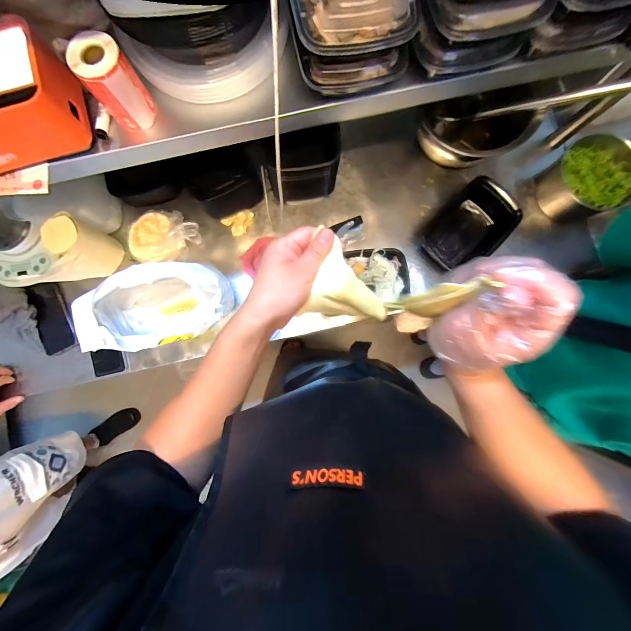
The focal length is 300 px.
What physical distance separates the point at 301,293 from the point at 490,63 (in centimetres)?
43.3

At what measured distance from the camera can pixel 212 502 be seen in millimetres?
232

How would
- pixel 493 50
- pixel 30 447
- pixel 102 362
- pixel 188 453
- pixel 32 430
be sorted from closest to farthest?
pixel 188 453 → pixel 493 50 → pixel 102 362 → pixel 30 447 → pixel 32 430

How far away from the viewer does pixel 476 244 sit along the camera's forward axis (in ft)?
2.294

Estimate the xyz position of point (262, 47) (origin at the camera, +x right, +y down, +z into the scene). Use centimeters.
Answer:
(-7.4, -37.2, 41.5)

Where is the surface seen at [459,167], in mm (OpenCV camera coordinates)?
(343, -352, 711)

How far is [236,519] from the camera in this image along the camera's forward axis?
21.8cm

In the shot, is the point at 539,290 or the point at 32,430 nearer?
the point at 539,290

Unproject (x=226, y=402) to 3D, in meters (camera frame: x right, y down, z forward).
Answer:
(-0.103, 0.101, 0.349)

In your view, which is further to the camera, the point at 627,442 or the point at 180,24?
the point at 627,442

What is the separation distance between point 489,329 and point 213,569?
25.0 cm

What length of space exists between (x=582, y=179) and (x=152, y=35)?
2.840 feet

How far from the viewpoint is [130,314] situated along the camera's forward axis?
0.700 m

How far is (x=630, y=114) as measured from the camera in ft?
2.617

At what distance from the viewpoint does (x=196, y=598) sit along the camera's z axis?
167 millimetres

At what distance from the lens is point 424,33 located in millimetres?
392

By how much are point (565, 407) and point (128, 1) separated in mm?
870

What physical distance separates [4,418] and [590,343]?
2.169 metres

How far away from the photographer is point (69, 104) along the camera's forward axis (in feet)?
1.295

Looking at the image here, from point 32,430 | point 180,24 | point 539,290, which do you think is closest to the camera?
point 539,290

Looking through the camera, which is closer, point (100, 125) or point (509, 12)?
point (509, 12)

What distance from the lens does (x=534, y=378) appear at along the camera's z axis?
595mm

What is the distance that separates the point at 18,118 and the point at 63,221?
266 mm
